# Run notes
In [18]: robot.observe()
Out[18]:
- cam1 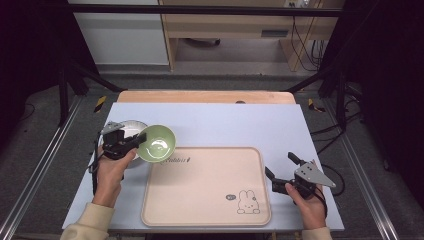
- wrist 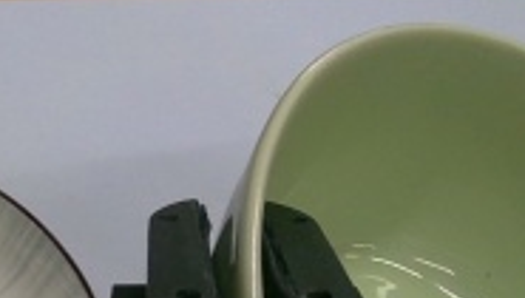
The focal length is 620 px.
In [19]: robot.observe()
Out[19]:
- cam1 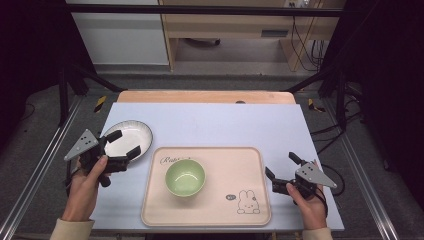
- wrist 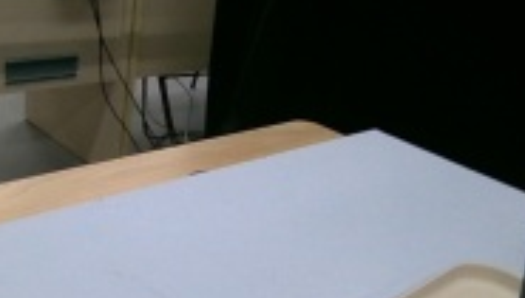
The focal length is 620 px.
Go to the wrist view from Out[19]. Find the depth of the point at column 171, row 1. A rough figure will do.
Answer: 173cm
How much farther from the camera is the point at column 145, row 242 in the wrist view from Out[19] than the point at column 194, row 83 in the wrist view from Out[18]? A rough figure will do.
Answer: 12cm
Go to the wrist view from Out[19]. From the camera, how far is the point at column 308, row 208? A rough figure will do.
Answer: 54cm
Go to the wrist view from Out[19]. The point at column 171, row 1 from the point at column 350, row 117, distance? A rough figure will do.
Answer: 65cm
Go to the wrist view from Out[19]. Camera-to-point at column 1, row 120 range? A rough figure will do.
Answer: 208cm
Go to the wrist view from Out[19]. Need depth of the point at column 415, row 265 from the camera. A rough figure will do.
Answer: 48cm
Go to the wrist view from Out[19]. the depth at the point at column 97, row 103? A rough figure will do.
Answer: 181cm
